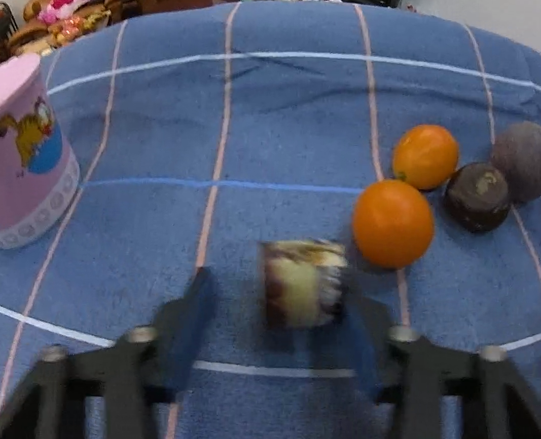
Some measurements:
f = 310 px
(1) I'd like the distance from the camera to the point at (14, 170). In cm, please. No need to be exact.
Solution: 11
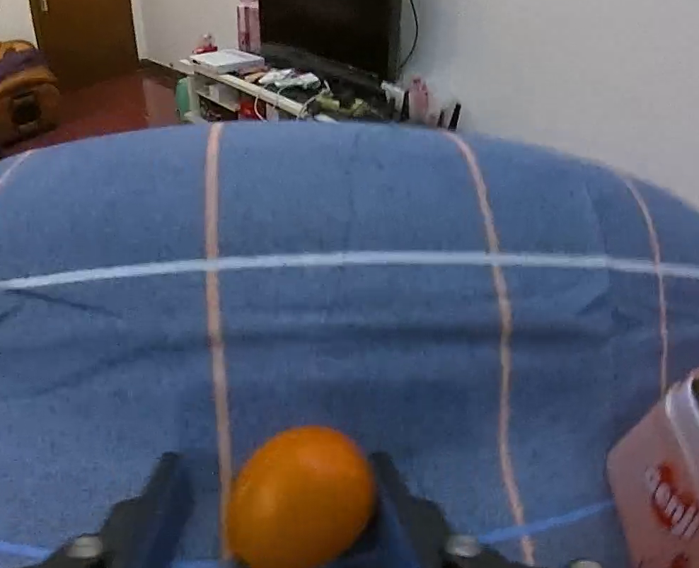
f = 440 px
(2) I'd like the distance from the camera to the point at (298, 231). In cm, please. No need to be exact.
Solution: 13
